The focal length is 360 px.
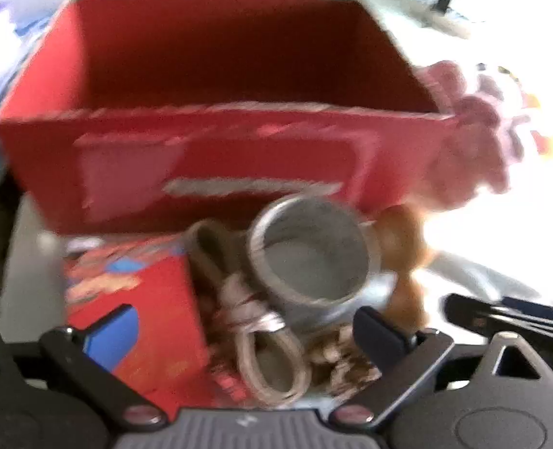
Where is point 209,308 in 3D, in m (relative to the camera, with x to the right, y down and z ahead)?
(-0.045, 0.057, 0.239)

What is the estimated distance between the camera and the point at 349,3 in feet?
1.043

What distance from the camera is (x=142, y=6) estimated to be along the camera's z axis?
290 millimetres

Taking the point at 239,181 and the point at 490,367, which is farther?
the point at 239,181

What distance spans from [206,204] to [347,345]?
13.9cm

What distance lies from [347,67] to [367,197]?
185mm

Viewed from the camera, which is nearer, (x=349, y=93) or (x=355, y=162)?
(x=355, y=162)

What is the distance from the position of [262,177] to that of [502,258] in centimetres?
28.2

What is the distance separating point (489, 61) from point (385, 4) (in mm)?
259

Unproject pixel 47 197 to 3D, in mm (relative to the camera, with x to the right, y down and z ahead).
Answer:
(-170, -20, 231)

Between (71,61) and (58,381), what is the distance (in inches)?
12.57

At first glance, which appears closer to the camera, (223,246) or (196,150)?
(196,150)

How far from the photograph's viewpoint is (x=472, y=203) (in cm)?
36.8

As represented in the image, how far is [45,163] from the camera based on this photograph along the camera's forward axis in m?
0.203

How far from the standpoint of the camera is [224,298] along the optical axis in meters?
0.231

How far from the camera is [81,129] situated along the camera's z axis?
186 mm

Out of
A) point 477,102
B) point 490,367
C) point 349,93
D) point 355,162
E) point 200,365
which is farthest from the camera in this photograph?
point 349,93

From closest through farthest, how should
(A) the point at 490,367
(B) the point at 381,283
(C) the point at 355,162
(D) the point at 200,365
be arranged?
(A) the point at 490,367 < (D) the point at 200,365 < (C) the point at 355,162 < (B) the point at 381,283

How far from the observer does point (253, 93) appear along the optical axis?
39.7cm

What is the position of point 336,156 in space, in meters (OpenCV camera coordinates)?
(0.039, -0.044, 0.228)

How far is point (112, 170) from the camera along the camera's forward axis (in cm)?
21.6

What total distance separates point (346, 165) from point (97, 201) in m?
0.177

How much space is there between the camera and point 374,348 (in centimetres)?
12.0
